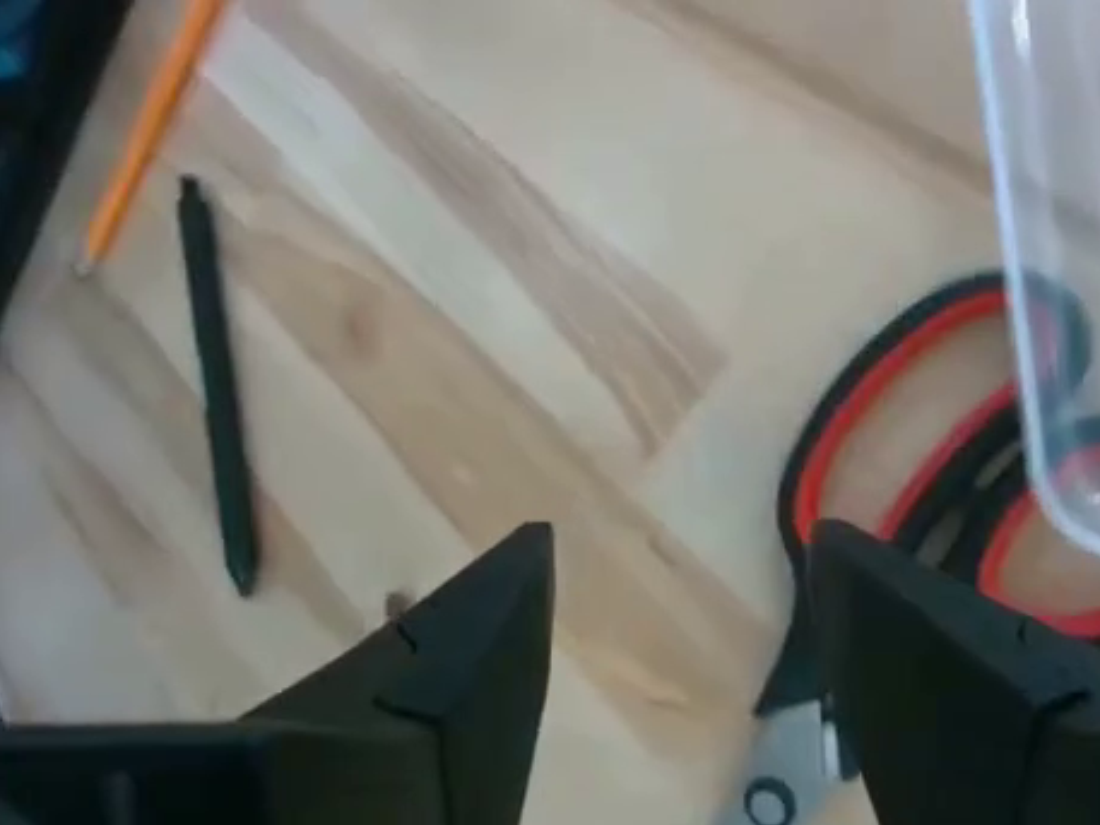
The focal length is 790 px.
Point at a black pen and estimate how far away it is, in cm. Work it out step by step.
Position in the image: (198, 224)
Edge pixels: (191, 175), (248, 592)
Apparent size = sqrt((248 - 191)^2 + (592 - 175)^2) = 421 px
True size ≈ 14.7 cm
Distance = focal length * true size / apparent size = 790 * 14.7 / 421 = 27.6 cm
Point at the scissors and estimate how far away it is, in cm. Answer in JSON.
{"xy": [968, 489], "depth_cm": 15.4}
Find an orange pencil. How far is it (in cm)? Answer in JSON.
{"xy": [150, 143], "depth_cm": 28.8}
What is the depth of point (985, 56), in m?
0.154
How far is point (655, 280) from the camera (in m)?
0.189
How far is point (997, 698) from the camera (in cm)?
6.5
